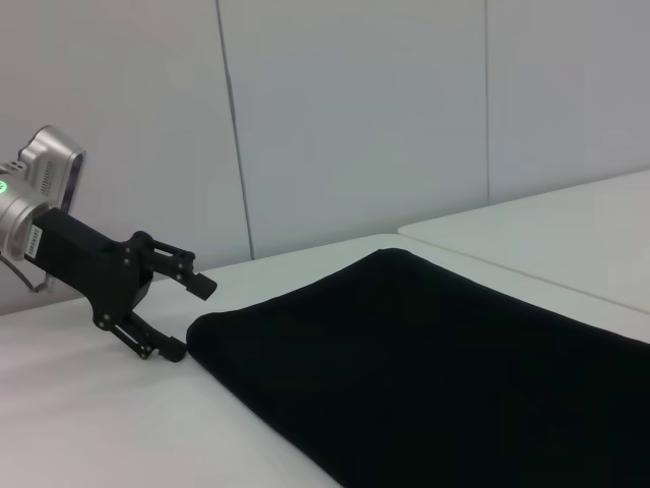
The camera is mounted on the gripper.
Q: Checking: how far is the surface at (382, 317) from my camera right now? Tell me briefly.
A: It's 54.6 cm away.
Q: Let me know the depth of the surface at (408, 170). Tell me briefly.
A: Estimated at 89.4 cm.
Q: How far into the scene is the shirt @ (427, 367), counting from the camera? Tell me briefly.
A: The camera is 45.0 cm from the shirt @ (427, 367).
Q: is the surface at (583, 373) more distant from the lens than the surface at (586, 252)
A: nope
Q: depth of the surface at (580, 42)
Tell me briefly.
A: Close to 97.3 cm.
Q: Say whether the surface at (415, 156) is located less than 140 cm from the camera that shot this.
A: yep
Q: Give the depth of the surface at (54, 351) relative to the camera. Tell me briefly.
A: Roughly 56.1 cm from the viewpoint.
